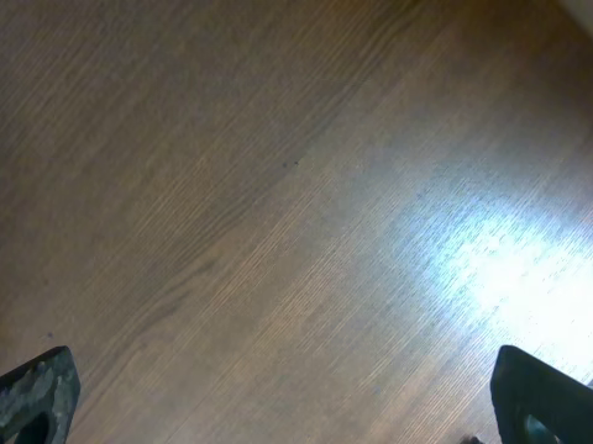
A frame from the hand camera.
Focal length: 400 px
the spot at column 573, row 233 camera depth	393mm
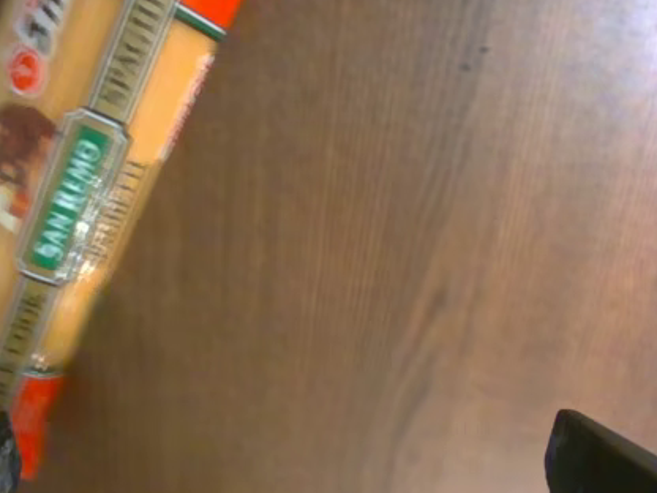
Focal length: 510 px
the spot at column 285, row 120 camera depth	237mm
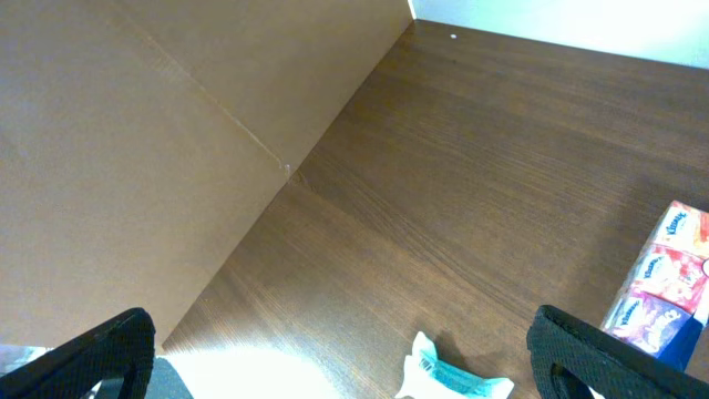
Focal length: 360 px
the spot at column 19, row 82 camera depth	371mm
